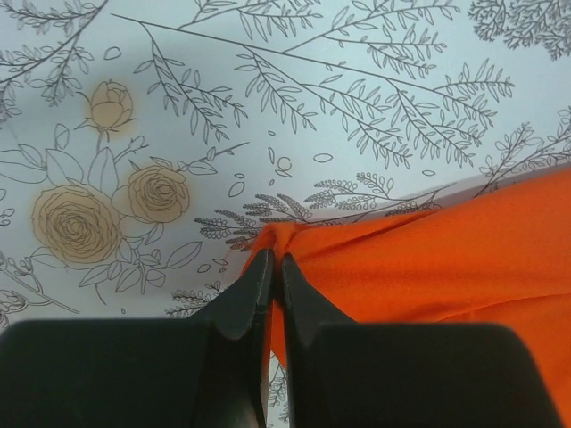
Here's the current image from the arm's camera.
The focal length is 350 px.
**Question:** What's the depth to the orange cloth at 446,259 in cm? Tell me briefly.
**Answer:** Looking through the camera, the orange cloth at 446,259 is about 15.8 centimetres away.

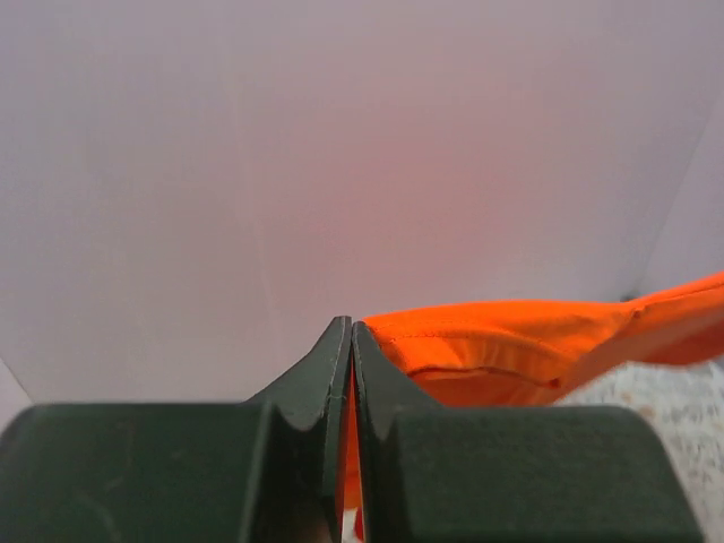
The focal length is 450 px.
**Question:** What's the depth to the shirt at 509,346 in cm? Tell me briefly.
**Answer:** Looking through the camera, the shirt at 509,346 is about 16.5 centimetres away.

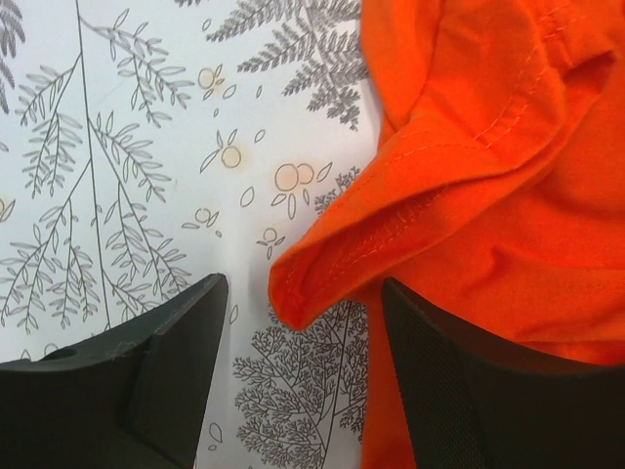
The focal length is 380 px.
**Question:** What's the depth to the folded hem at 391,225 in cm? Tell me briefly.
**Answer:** Looking through the camera, the folded hem at 391,225 is about 11.6 centimetres away.

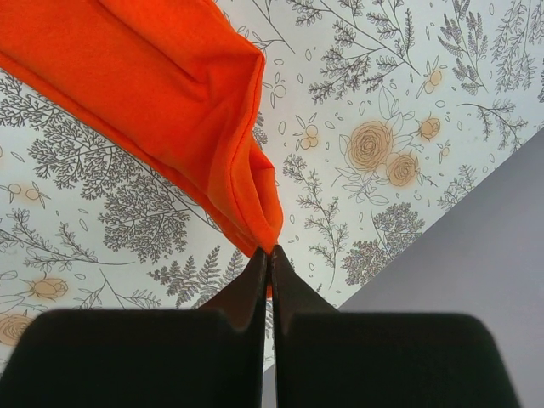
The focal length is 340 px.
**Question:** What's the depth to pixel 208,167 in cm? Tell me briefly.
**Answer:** Looking through the camera, pixel 208,167 is about 19.0 centimetres away.

